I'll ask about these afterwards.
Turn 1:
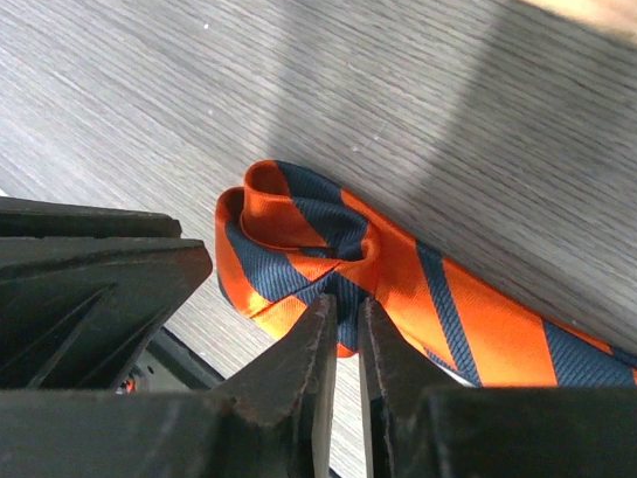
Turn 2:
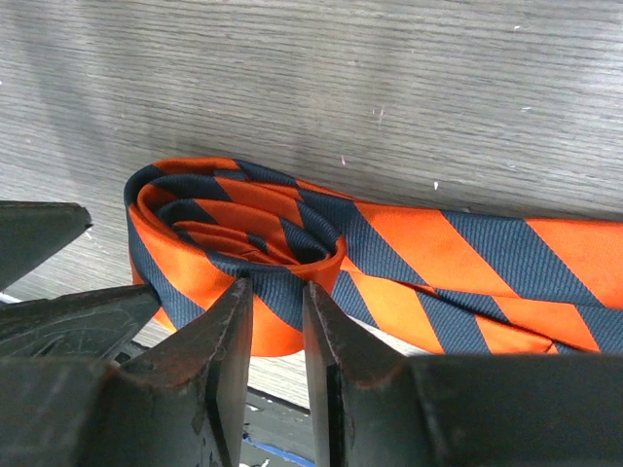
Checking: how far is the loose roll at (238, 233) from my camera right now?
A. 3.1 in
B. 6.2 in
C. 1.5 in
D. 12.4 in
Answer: B
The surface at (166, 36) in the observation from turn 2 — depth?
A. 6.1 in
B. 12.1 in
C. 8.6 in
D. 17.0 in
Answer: A
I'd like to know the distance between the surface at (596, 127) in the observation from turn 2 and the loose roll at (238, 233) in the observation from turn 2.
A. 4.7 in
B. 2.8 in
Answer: A
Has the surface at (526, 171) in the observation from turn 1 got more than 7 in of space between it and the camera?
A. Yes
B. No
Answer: B
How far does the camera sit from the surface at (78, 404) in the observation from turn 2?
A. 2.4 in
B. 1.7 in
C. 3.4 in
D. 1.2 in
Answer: D
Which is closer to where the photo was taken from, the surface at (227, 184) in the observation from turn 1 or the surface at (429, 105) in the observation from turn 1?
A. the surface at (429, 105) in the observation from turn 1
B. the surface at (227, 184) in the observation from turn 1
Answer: A
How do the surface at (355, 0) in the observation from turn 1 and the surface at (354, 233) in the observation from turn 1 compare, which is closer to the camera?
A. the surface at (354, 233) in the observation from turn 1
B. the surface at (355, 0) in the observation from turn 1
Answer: B
